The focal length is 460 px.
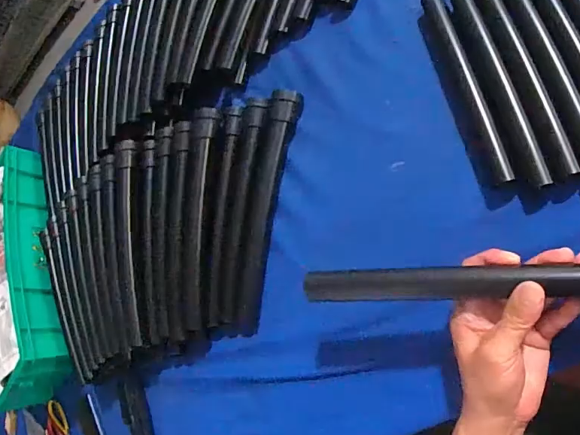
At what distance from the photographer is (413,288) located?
1.091 ft

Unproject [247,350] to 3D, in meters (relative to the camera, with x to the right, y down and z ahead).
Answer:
(-0.052, 0.140, 0.494)

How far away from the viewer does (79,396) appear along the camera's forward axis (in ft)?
2.332

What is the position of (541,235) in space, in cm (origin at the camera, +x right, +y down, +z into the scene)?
(20.6, 1.2, 34.0)

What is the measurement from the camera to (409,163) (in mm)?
420

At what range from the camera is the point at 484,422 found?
288mm

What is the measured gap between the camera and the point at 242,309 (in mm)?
499

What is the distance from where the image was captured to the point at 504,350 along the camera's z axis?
279 mm

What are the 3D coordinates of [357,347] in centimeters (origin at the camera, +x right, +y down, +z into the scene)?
(6.2, 12.3, 42.3)

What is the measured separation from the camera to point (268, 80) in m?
0.537

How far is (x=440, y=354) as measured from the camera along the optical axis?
14.96 inches

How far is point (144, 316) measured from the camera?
1.796ft
